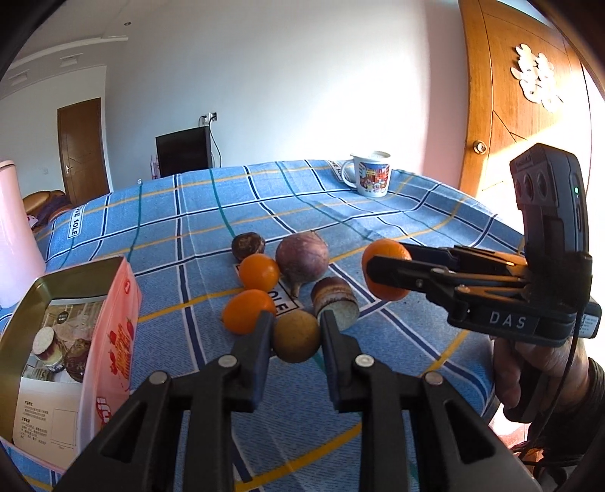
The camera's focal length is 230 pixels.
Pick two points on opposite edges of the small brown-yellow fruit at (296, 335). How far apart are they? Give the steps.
Real size ~ 2.7 cm
Opposite edges: (296, 309), (296, 363)
Apparent size = 363 - 309 = 54 px
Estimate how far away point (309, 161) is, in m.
0.54
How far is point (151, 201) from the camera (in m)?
0.37
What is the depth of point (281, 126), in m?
1.29
